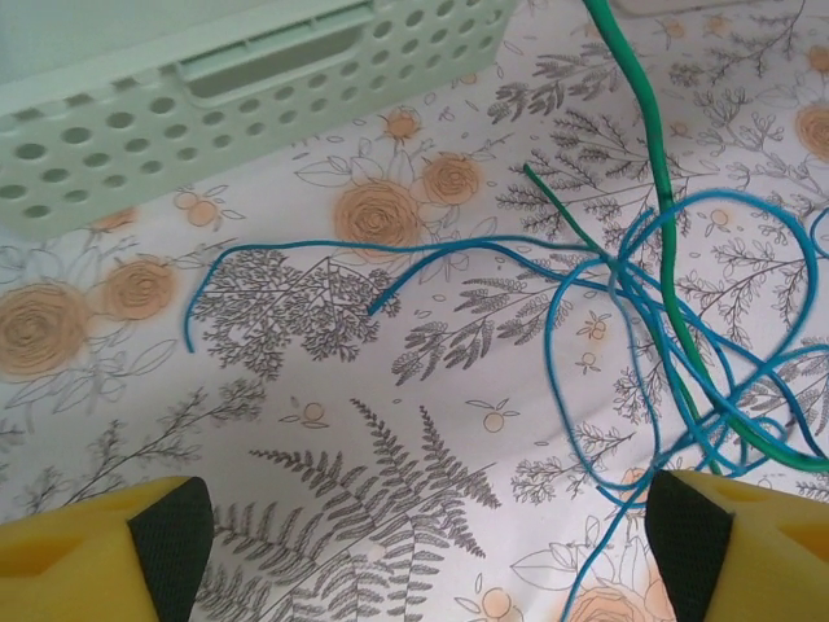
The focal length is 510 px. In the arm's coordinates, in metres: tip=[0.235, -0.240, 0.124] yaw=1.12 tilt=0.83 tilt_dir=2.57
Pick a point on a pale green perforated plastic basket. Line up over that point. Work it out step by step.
Pale green perforated plastic basket: at (134, 100)
Going straight down, the gripper lands at: (390, 503)
Gap right in the picture ≈ -0.091 m
Gap up in the picture ≈ 0.125 m
Picture right, in the arm's axes = (cos(yaw), sin(yaw)) = (cos(1.12), sin(1.12)) = (0.436, 0.900)
Picture up, in the arm's axes = (-sin(yaw), cos(yaw)) = (-0.900, 0.436)
Move = gap right * picture right + gap up * picture up = -0.091 * (0.436, 0.900) + 0.125 * (-0.900, 0.436) = (-0.152, -0.027) m
Target = tip + move = (0.235, -0.240) + (-0.152, -0.027) = (0.083, -0.267) m
Distance to move = sqrt((-0.152)^2 + (-0.027)^2) = 0.154 m
Already lined up (within 0.02 m)? 0.154 >= 0.02, so no
